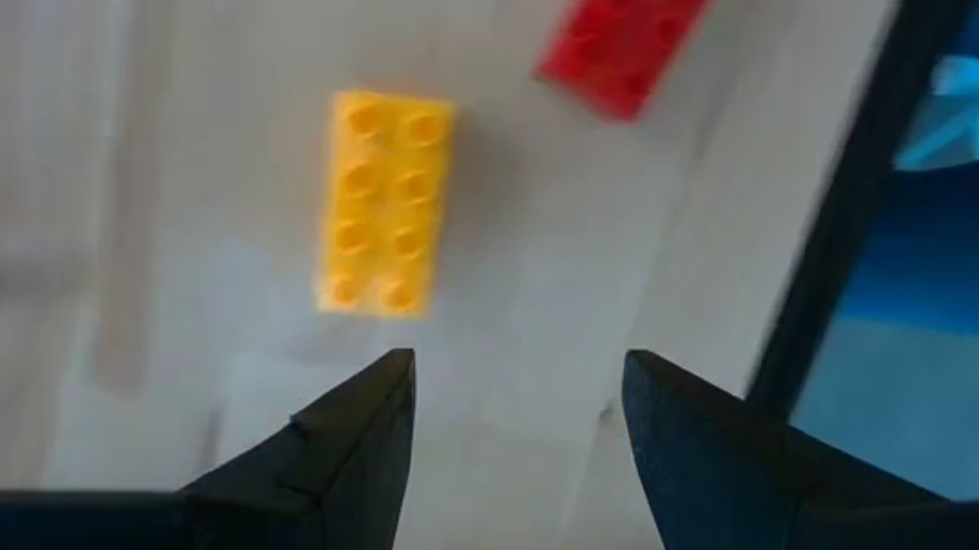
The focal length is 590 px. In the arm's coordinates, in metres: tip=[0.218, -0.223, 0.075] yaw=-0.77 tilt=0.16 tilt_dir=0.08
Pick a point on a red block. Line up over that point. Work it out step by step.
Red block: at (630, 20)
Spot straight below the gripper: (478, 272)
Error right in the picture ≈ 0.038 m
Error up in the picture ≈ 0.074 m
Picture right, in the arm's axes = (cos(yaw), sin(yaw)) = (cos(-0.77), sin(-0.77)) = (0.718, -0.696)
Picture up, in the arm's axes = (-sin(yaw), cos(yaw)) = (0.696, 0.718)
Move = error right · picture right + error up · picture up = 0.038 · (0.718, -0.696) + 0.074 · (0.696, 0.718) = (0.079, 0.027) m
Target = tip + move = (0.218, -0.223) + (0.079, 0.027) = (0.297, -0.196) m
Length of the move = √(0.079² + 0.027²) = 0.083 m
Lined up already (within 0.02 m)? 0.083 ≥ 0.02, so no
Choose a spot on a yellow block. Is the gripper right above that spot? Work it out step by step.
Yellow block: at (392, 127)
Spot straight below the gripper: (478, 272)
Error right in the picture ≈ -0.027 m
Error up in the picture ≈ 0.046 m
Picture right, in the arm's axes = (cos(yaw), sin(yaw)) = (cos(-0.77), sin(-0.77)) = (0.718, -0.696)
Picture up, in the arm's axes = (-sin(yaw), cos(yaw)) = (0.696, 0.718)
Move = error right · picture right + error up · picture up = -0.027 · (0.718, -0.696) + 0.046 · (0.696, 0.718) = (0.013, 0.052) m
Target = tip + move = (0.218, -0.223) + (0.013, 0.052) = (0.231, -0.171) m
Length of the move = √(0.013² + 0.052²) = 0.054 m
Lined up (within 0.02 m)? 0.054 ≥ 0.02, so no
